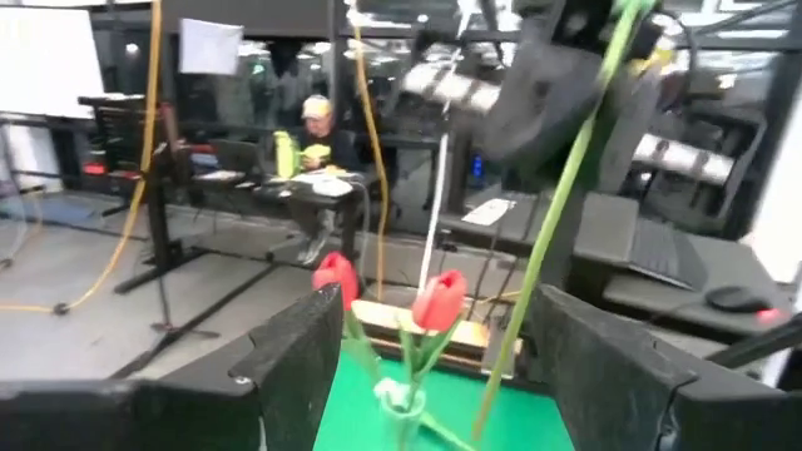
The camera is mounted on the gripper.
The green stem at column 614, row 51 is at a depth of 215 mm.
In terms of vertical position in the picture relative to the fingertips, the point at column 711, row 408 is further down.
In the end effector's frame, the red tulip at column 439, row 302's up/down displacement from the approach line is 85 mm down.
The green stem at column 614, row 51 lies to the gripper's right.
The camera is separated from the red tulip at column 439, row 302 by 275 mm.
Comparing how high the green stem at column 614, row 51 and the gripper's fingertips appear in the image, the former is higher.
